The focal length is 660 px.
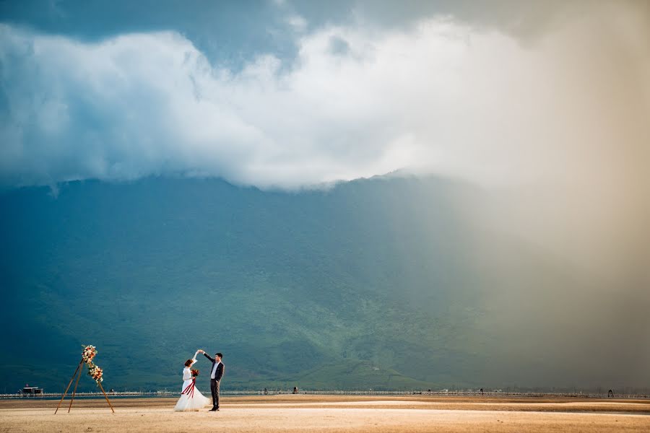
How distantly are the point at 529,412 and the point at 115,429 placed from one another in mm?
29836

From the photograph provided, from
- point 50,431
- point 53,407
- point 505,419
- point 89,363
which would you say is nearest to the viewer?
point 50,431

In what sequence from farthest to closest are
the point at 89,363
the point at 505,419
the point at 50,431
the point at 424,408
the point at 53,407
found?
the point at 53,407 → the point at 424,408 → the point at 89,363 → the point at 505,419 → the point at 50,431

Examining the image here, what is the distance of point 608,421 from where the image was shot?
4031 cm

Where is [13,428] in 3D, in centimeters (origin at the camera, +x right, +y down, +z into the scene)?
(-1738, 1182, 3662)

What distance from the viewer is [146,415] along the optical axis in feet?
147

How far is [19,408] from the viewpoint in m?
63.4

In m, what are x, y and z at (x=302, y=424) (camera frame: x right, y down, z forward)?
(-1.28, 11.72, 36.94)

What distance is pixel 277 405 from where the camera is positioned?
64.6m

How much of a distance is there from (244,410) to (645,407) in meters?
38.2

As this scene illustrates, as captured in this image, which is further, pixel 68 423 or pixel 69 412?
pixel 69 412

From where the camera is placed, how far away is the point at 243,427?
35.0 m

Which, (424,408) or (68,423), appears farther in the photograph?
(424,408)

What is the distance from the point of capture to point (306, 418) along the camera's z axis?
41.1 metres

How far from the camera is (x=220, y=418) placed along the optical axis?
41.1 meters

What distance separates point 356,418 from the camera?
1635 inches

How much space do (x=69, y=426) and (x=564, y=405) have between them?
43320 mm

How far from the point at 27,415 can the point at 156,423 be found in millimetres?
16377

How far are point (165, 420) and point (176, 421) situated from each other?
63.8 inches

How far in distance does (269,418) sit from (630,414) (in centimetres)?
2751

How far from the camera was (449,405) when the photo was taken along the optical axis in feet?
210

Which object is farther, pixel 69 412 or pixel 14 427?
pixel 69 412

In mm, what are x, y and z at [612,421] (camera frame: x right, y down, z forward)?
(17419, 12436, 39750)
